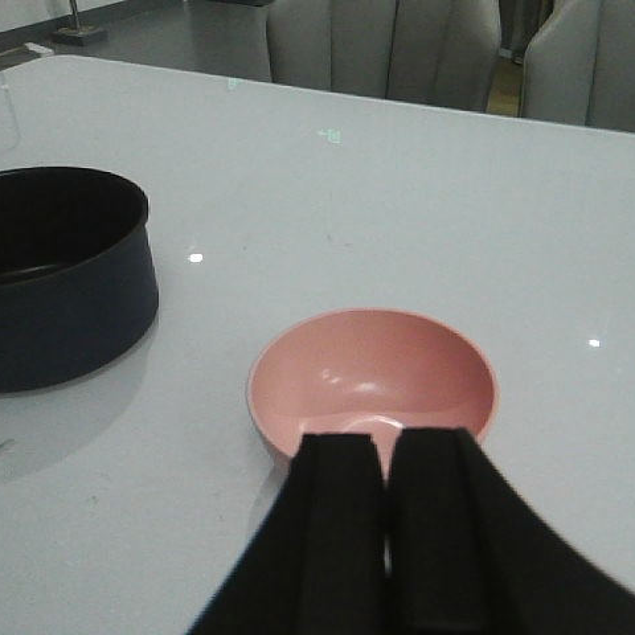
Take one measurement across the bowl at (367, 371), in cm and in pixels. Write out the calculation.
True size ≈ 13.3 cm
Edge pixels: (249, 382), (496, 398)
Size in pixels = √((496 − 249)² + (398 − 382)²) = 248 px
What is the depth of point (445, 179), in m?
0.692
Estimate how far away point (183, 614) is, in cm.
30.7
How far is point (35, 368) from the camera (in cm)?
41.2
